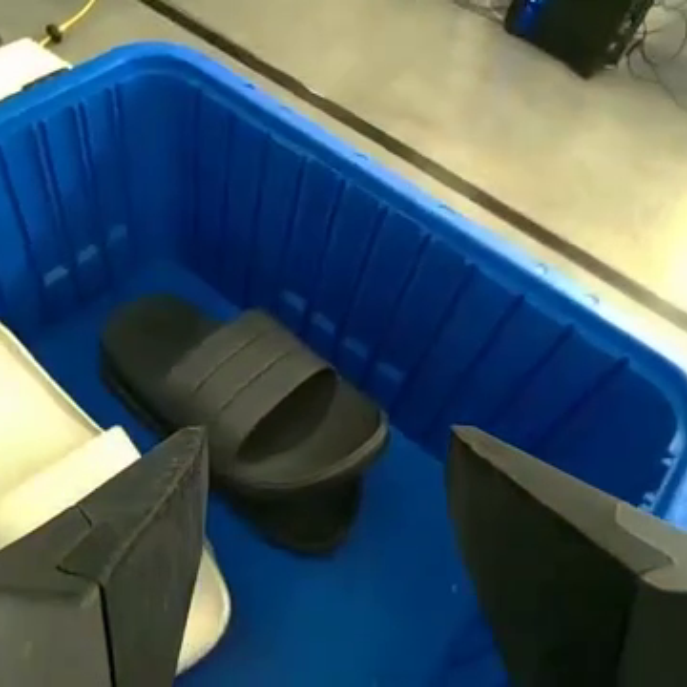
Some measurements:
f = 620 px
### So is the grey slide near (6, 430) left of the fingers, or right of them?
Left

### Quick check: fingertips to the grey slide near (6, 430), along the approach axis, how far?
215 mm

